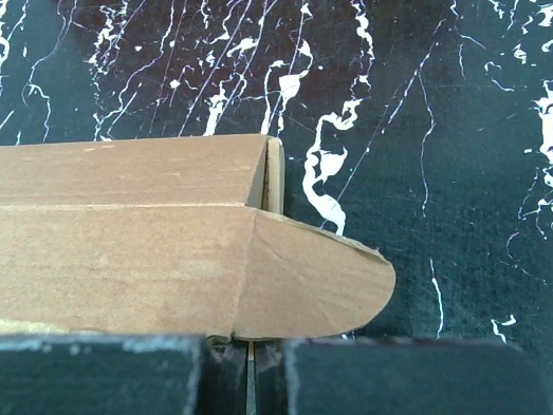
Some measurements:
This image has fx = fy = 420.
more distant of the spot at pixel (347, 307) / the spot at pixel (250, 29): spot at pixel (250, 29)
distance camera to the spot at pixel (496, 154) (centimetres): 22.6
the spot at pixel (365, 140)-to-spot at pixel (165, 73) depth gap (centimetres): 4.6
